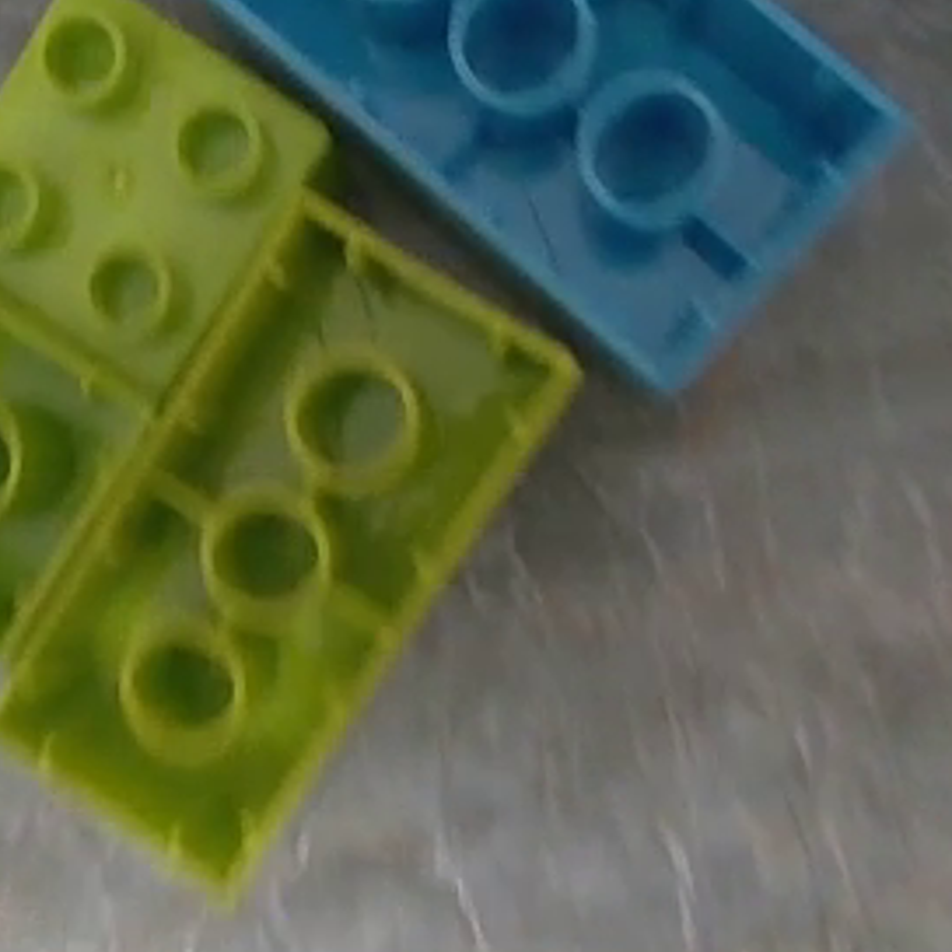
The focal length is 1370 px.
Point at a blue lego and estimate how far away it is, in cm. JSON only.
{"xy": [526, 36], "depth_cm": 12.9}
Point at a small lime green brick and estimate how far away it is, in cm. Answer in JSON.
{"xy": [131, 169], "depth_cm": 13.5}
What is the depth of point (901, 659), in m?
0.147
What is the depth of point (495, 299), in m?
0.150
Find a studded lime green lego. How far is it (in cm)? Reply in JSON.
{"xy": [365, 411], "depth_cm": 13.6}
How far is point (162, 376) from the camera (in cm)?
13.7
